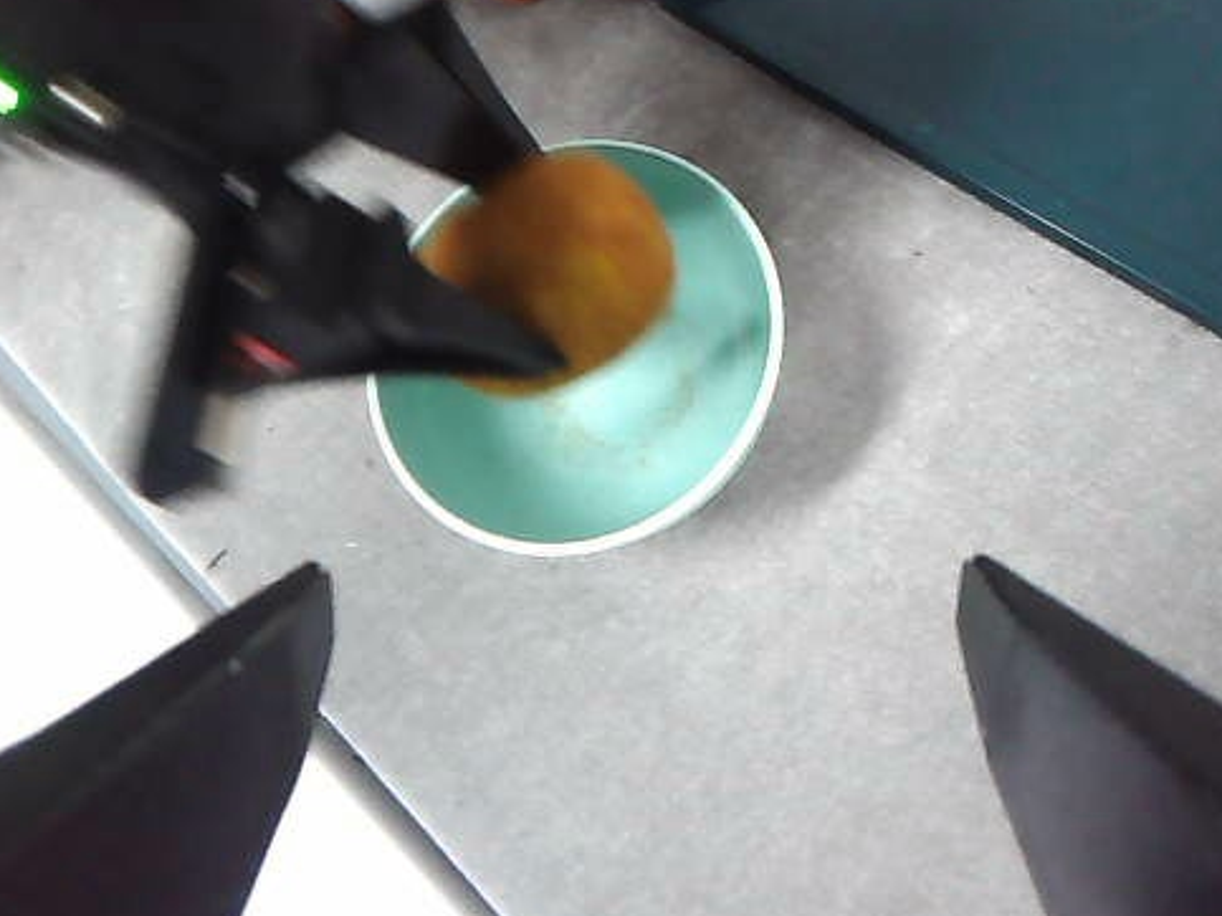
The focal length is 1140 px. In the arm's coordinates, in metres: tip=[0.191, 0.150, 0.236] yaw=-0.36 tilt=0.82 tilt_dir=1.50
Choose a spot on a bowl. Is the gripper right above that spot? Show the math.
Bowl: pixel (583, 466)
Where the gripper would land: (874, 731)
Error right in the picture ≈ -0.083 m
Error up in the picture ≈ 0.078 m
Picture right, in the arm's axes = (cos(yaw), sin(yaw)) = (cos(-0.36), sin(-0.36)) = (0.936, -0.352)
Picture up, in the arm's axes = (-sin(yaw), cos(yaw)) = (0.352, 0.936)
Move = error right × picture right + error up × picture up = -0.083 × (0.936, -0.352) + 0.078 × (0.352, 0.936) = (-0.050, 0.102) m
Goal = tip + move = (0.191, 0.150) + (-0.050, 0.102) = (0.141, 0.252) m
Length of the move = √((-0.050)² + 0.102²) = 0.114 m
Lined up (within 0.02 m)? 0.114 ≥ 0.02, so no
